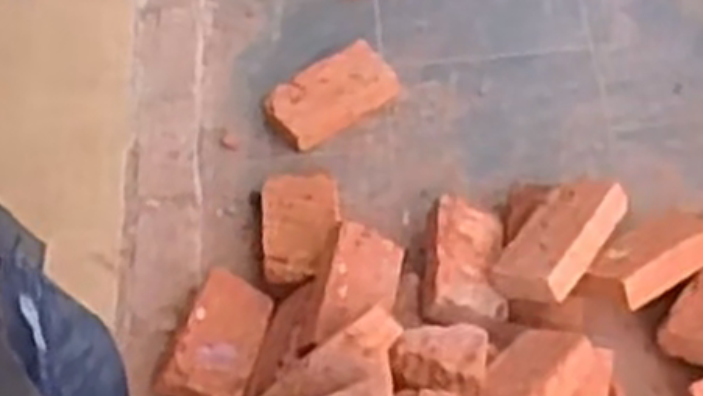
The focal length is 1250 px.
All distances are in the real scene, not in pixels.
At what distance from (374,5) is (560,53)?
293 mm

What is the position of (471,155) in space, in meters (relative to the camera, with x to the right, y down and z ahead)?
(0.168, -0.060, 1.745)

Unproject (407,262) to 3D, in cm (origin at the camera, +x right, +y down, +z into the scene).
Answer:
(7.5, 8.7, 166.6)

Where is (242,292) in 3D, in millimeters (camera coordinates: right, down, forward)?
(-140, 121, 1595)

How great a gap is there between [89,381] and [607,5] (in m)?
1.146

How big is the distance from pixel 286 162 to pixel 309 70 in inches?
5.87

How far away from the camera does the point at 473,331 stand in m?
1.469

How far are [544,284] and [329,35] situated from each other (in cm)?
58.4

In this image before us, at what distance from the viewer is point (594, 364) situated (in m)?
1.506

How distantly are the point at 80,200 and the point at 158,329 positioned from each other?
222 millimetres

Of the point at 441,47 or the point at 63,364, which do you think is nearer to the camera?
the point at 63,364

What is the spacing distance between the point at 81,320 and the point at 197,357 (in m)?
0.536

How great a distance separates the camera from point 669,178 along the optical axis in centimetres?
174.2

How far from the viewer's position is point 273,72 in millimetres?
1865

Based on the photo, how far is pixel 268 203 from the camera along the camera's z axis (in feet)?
5.472

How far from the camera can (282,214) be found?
1653 millimetres

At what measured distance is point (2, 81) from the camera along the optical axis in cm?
178.6

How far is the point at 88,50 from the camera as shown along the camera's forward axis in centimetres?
184.0

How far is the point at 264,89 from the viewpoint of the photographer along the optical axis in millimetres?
1848
